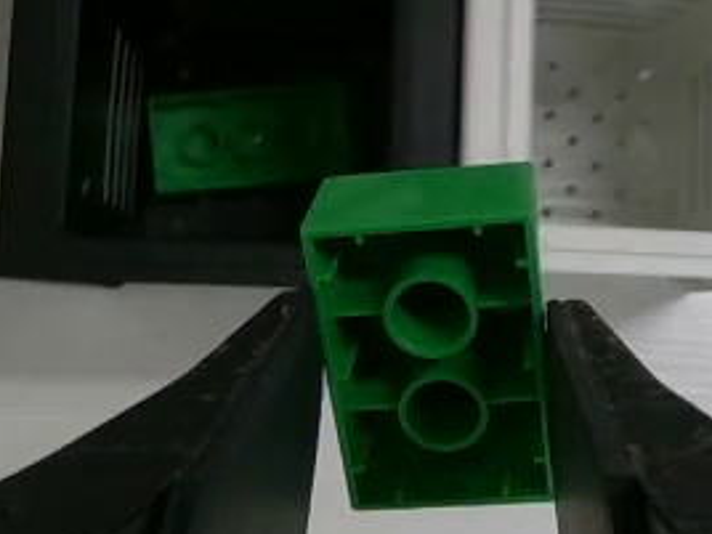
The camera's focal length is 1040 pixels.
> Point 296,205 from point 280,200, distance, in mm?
6 millimeters or so.
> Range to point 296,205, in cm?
I'd estimate 35.0 centimeters.
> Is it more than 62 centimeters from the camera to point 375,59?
no
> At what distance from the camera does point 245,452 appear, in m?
I'd estimate 0.101 meters.
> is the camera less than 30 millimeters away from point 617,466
no
